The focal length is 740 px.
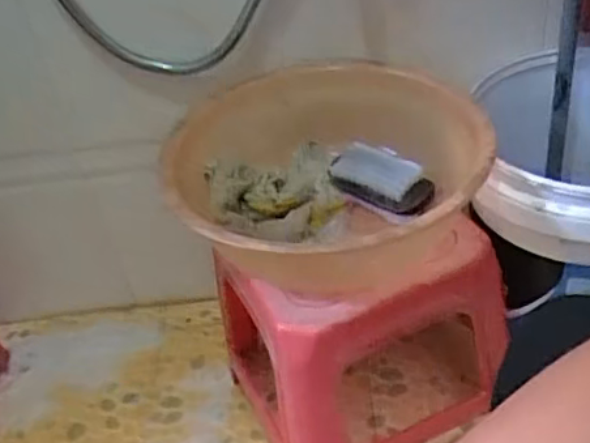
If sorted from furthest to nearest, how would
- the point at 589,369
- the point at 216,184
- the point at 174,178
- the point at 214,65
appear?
the point at 214,65 → the point at 216,184 → the point at 174,178 → the point at 589,369

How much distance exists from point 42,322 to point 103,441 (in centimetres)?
27.2

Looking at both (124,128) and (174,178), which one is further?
(124,128)

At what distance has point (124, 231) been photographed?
110.8cm

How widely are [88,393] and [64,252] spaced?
213mm

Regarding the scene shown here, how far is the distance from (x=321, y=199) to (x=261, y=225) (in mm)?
83

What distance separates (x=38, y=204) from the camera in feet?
3.469

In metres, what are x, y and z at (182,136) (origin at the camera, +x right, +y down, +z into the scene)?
(-0.116, -0.087, 0.780)

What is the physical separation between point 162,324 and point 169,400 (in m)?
0.145

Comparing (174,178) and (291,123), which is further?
(291,123)

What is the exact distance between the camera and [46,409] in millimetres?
1048

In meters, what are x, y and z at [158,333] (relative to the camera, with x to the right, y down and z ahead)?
(-0.204, 0.170, 1.122)

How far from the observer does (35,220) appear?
1.077 m

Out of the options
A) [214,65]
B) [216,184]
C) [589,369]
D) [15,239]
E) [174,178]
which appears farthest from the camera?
[15,239]

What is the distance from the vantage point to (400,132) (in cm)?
84.1

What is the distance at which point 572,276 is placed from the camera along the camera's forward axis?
0.772m

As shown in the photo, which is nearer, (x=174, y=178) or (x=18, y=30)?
(x=174, y=178)

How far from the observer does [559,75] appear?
2.850 ft

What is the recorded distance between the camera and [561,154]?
0.938 meters

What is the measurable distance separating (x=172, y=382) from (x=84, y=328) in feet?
0.628

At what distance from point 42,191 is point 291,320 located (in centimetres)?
49.1

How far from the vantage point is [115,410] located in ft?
3.353

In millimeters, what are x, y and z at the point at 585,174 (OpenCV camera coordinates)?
(382, -62, 950)
